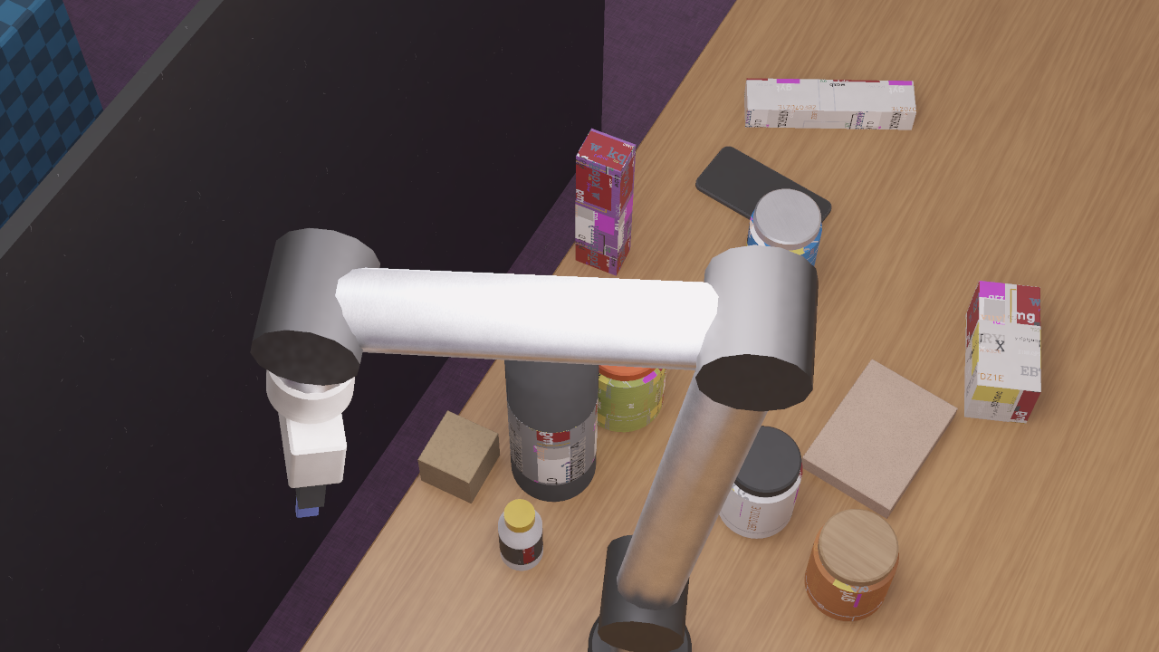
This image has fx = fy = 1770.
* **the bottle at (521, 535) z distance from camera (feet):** 5.6
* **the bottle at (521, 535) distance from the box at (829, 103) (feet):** 2.1
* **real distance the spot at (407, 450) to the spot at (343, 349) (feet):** 5.2
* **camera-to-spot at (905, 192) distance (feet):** 6.6
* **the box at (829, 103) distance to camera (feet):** 6.6
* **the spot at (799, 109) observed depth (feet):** 6.6
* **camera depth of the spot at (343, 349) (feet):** 3.9
